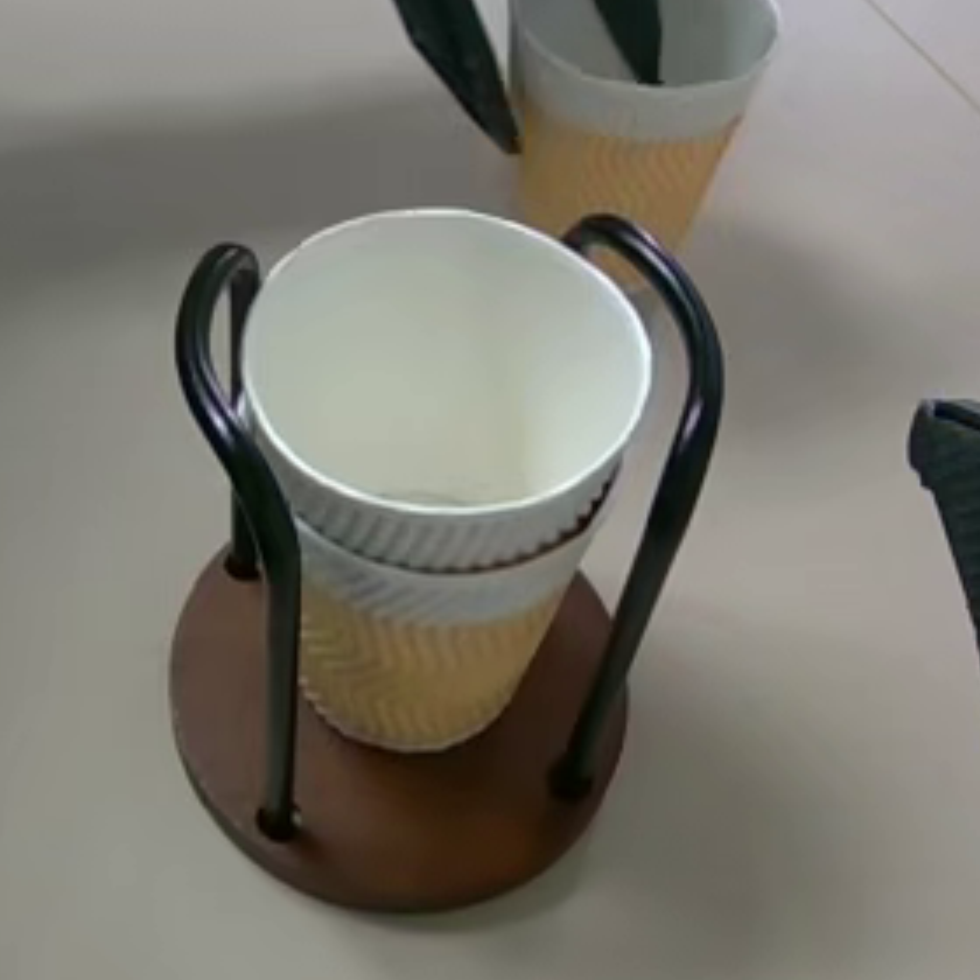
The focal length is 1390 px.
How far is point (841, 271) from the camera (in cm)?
41.2
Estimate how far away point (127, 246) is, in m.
0.411
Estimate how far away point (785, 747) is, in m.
0.310
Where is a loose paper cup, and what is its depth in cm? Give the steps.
Location: (638, 113)
Edge pixels: (509, 91), (754, 91)
Apparent size = 754 - 509 = 245 px
True size ~ 6.3 cm
Depth = focal length * true size / apparent size = 1390 * 6.3 / 245 = 35.7 cm
